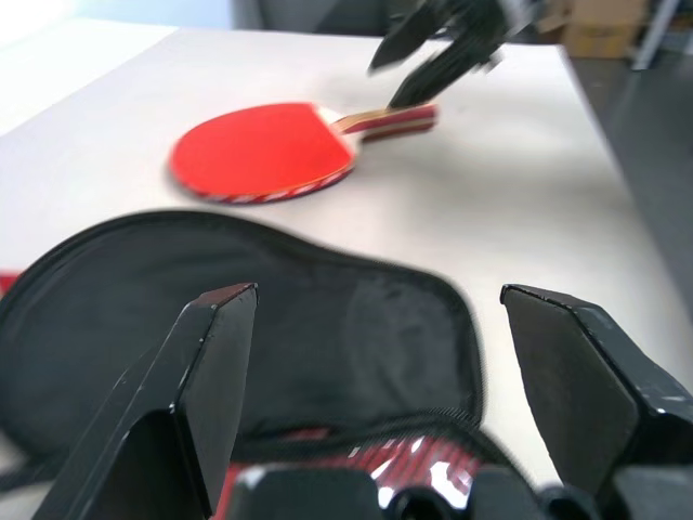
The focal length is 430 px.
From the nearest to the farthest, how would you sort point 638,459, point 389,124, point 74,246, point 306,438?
point 638,459
point 306,438
point 74,246
point 389,124

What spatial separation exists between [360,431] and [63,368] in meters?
0.158

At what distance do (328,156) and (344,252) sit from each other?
0.379 feet

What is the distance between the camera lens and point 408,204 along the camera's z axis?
12.83 inches

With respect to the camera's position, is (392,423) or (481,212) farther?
(481,212)

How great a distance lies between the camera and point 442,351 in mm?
229

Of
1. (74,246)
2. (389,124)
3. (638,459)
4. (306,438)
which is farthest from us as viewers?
(389,124)

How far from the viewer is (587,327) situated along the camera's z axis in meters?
0.072

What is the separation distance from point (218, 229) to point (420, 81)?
18.2cm

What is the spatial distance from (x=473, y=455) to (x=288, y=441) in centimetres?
8.3

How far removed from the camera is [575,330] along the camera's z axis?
0.073m

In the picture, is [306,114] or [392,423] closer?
[392,423]

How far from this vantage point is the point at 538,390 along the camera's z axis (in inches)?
3.39

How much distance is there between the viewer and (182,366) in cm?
6.5

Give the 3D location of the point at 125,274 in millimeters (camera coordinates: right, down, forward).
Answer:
(-139, 8, 266)

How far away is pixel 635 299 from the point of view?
256 mm

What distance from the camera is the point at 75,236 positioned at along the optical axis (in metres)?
0.290

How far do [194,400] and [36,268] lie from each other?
10.63 inches

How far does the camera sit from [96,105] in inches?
18.33

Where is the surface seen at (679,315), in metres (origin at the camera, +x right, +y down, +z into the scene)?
(0.195, 0.031, 0.246)

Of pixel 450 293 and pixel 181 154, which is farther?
pixel 181 154

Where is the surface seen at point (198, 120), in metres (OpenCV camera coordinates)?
(-0.150, -0.144, 0.432)

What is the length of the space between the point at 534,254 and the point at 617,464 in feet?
0.790
